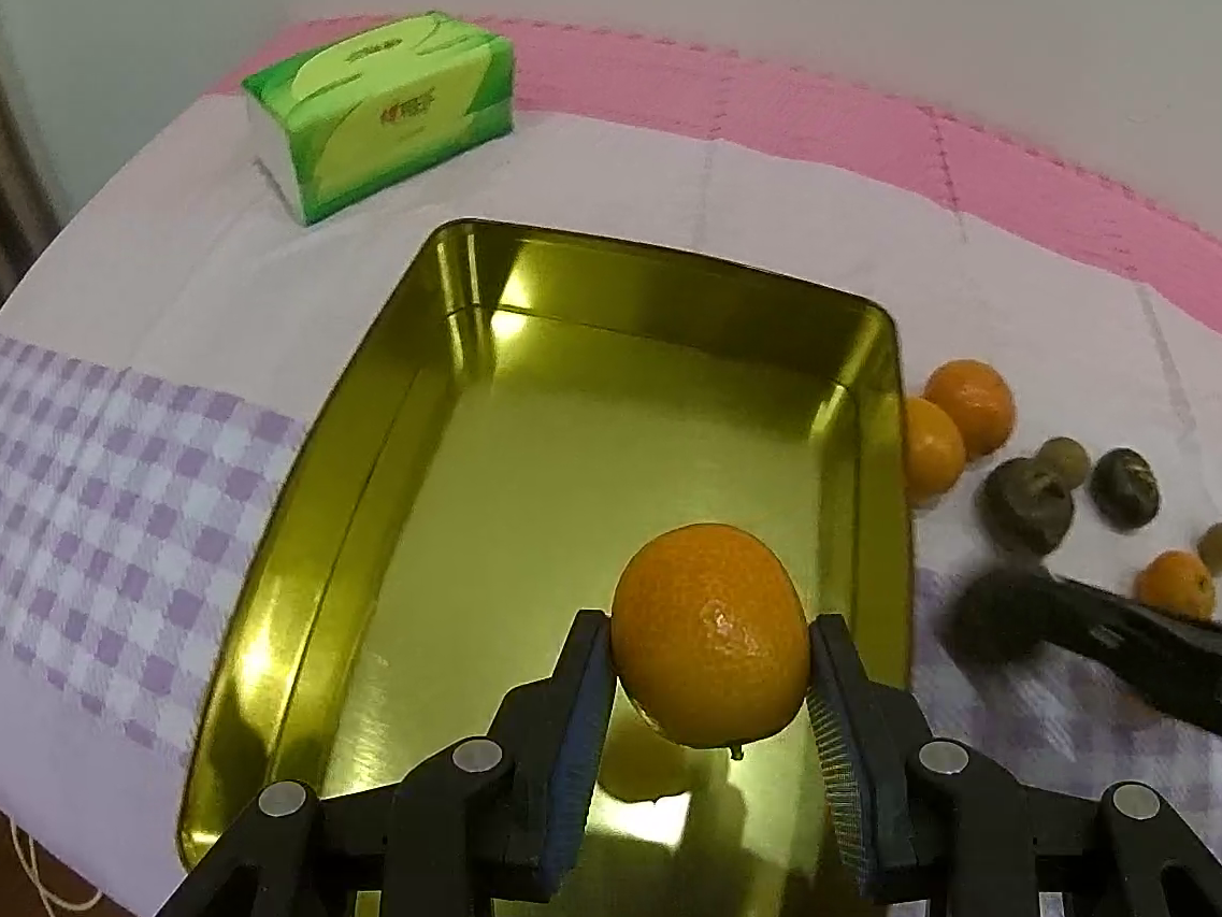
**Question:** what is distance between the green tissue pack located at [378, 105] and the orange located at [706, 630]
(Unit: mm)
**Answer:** 298mm

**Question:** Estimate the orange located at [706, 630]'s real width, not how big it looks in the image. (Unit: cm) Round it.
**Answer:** 3cm

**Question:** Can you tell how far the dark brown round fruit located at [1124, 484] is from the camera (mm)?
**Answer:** 251mm

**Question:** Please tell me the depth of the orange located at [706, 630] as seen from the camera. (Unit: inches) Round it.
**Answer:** 4in

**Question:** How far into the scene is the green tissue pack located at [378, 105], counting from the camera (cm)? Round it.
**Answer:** 26cm

